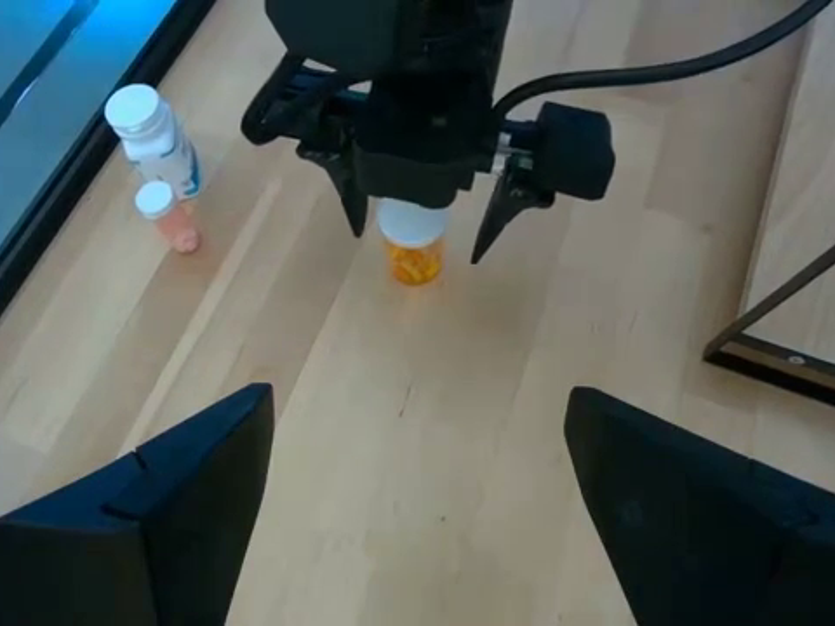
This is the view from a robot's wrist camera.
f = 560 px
<question>If the camera panned right, would the white bottle @ (143, 120)'s distance from the centre of the view grow?</question>
<answer>Yes</answer>
<question>If a left-to-right scan line sweeps across the photo, does it pass the gripper after or before the white bottle @ (143, 120)?</question>
<answer>After</answer>
<question>Cropping steadily from the left border, which object starts losing pixels first: the pink bottle @ (166, 211) or the white cap @ (413, 225)?</question>
<answer>The pink bottle</answer>
<question>Looking from the camera, should the label 'the white cap @ (413, 225) is on the left of the pink bottle @ (166, 211)' be rejected?</question>
<answer>Yes</answer>
